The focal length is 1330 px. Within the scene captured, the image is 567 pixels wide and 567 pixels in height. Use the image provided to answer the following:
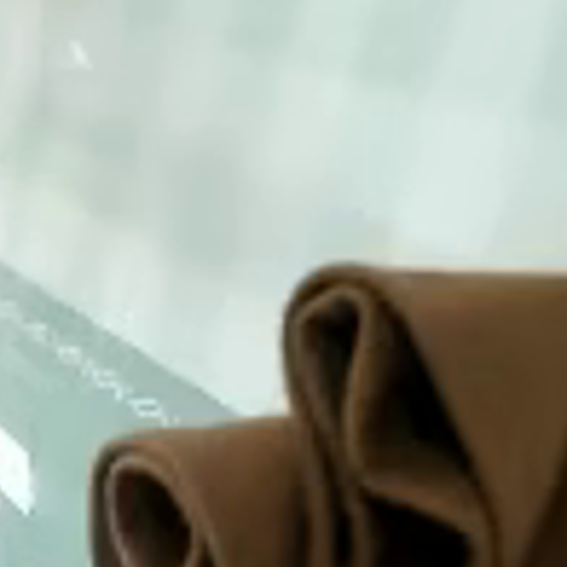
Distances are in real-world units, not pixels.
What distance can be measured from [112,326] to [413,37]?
0.623 feet

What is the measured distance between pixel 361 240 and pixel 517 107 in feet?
0.225

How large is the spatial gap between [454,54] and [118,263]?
0.193m

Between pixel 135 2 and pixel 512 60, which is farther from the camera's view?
pixel 135 2

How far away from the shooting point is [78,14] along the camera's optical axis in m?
0.572

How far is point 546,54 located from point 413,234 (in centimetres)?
6.3

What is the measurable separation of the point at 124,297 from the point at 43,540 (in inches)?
4.79

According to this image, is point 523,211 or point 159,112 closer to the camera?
point 523,211

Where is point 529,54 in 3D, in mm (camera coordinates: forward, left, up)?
(359, -64, 59)

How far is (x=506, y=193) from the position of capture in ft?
1.182

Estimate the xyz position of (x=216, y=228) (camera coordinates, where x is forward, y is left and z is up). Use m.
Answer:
(0.473, 0.024, 0.019)

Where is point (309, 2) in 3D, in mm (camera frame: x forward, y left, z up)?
(440, -8, 89)

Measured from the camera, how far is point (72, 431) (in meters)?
0.550

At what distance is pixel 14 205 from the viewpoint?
61.3 centimetres

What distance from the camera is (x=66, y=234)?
0.568 metres

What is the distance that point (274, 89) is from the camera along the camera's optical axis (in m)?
0.451

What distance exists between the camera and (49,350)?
573mm

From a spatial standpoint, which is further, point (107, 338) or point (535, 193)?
point (107, 338)

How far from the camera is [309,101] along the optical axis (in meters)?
0.435

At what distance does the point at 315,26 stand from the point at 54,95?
184 mm

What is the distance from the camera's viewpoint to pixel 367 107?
0.412 meters
